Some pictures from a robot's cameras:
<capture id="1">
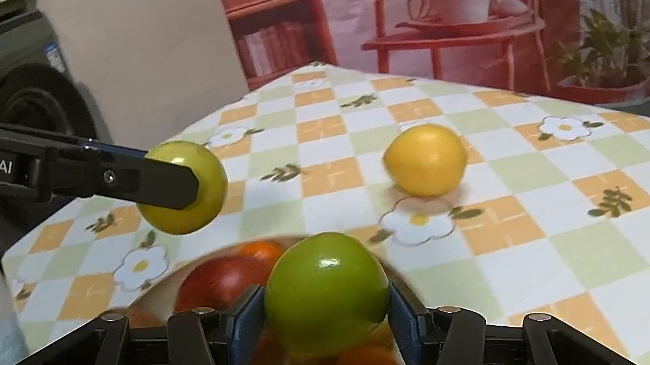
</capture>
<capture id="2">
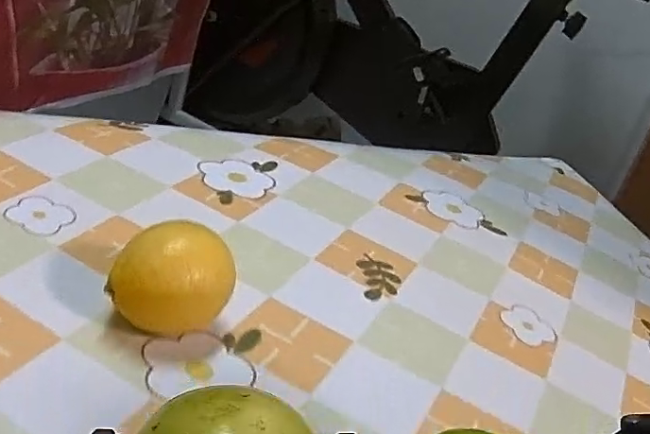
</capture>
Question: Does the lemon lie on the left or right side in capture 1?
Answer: Right

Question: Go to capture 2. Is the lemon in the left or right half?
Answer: Left

